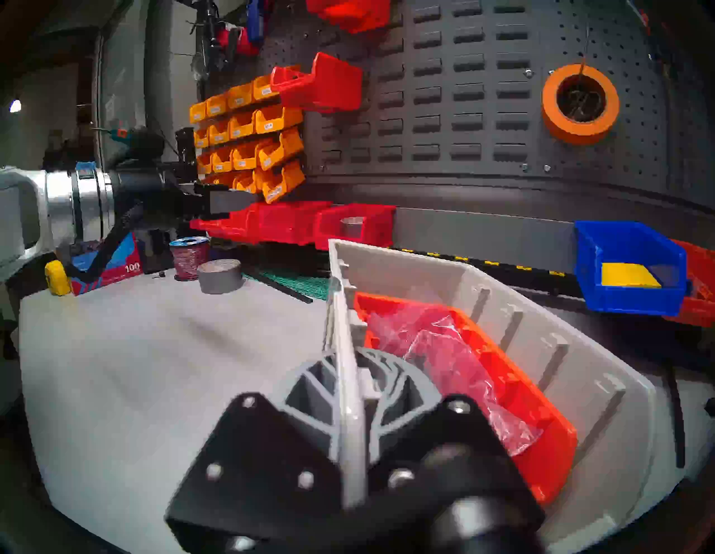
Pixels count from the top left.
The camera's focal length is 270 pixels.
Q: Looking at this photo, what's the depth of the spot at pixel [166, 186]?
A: About 10.3 in from the camera.
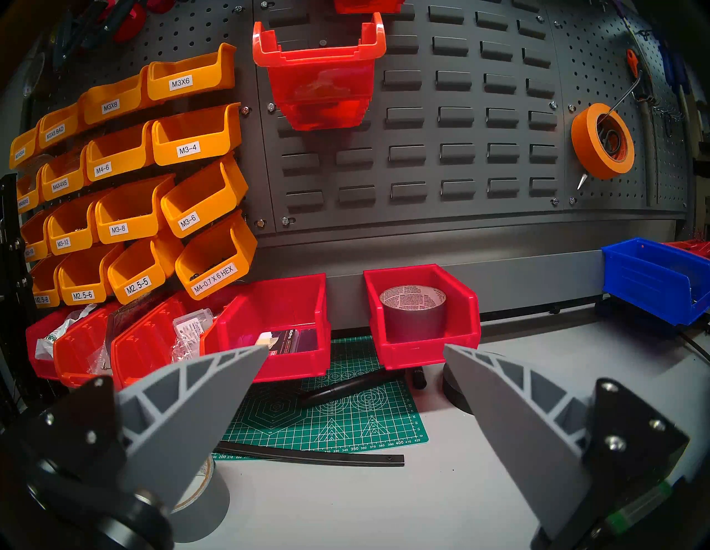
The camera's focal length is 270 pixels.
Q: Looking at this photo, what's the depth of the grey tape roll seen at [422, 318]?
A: About 11.7 in from the camera.
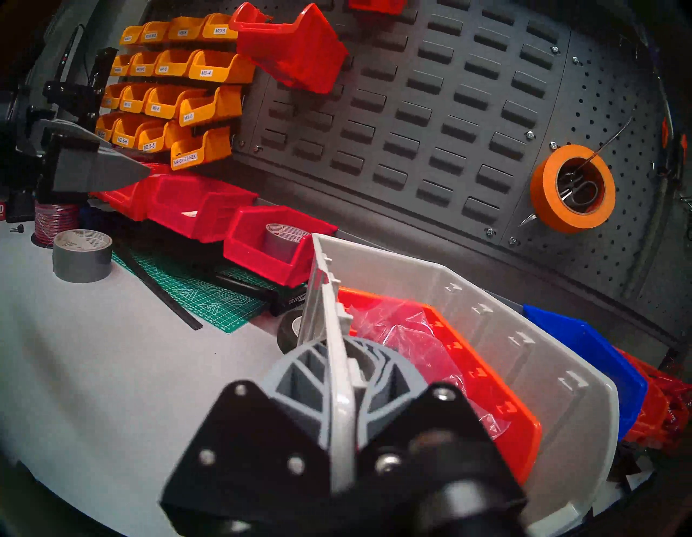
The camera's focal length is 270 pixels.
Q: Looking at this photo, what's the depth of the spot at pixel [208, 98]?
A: About 17.9 in from the camera.
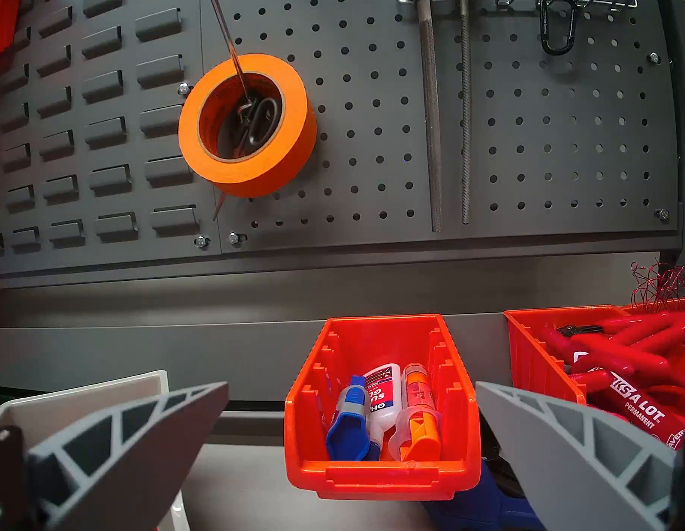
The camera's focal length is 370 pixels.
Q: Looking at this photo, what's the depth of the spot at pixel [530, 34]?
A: About 12.0 in from the camera.
